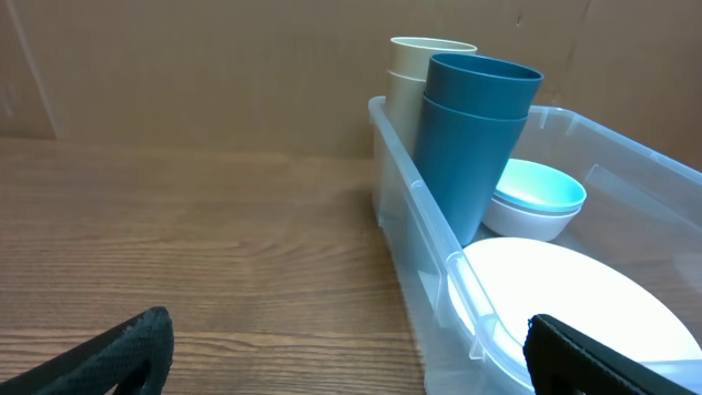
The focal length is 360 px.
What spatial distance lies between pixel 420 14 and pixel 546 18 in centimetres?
18.8

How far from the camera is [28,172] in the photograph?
1.580 ft

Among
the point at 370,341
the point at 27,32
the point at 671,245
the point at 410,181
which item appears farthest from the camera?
the point at 27,32

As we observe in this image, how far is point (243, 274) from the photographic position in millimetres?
348

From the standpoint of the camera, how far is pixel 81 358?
0.215 feet

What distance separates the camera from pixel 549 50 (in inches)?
21.71

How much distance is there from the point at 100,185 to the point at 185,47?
0.228 m

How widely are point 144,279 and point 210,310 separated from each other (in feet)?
0.256

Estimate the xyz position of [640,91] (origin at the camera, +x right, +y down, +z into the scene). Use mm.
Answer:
(483, -177, 593)

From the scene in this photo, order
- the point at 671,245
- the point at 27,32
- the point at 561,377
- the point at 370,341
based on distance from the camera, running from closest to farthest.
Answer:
the point at 561,377 → the point at 370,341 → the point at 671,245 → the point at 27,32

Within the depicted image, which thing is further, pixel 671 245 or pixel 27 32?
pixel 27 32

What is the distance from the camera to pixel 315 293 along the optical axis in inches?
13.20

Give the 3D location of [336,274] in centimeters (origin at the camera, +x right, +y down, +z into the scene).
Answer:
(-1.4, 7.7, 36.1)

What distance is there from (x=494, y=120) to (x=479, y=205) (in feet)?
0.297

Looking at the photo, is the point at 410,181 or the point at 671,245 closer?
the point at 410,181

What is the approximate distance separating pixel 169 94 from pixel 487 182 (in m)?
0.489

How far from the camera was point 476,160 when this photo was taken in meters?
0.295

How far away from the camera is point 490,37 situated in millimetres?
537

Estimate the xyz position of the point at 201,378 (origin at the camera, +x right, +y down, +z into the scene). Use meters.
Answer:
(-0.106, 0.129, 0.253)

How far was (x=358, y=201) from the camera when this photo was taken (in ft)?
1.602

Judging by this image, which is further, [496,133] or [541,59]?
[541,59]

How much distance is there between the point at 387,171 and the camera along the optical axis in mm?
352

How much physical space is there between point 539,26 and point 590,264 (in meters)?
0.373
